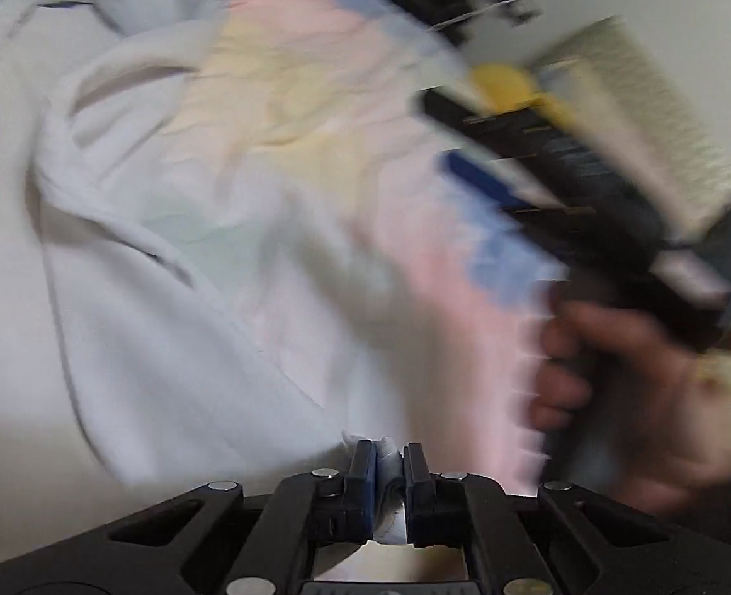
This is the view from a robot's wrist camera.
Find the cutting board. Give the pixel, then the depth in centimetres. Can't see any cutting board
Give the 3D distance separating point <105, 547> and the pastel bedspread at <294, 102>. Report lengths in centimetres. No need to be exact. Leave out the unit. 39
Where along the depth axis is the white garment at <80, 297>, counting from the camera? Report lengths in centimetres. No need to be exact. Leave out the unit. 15
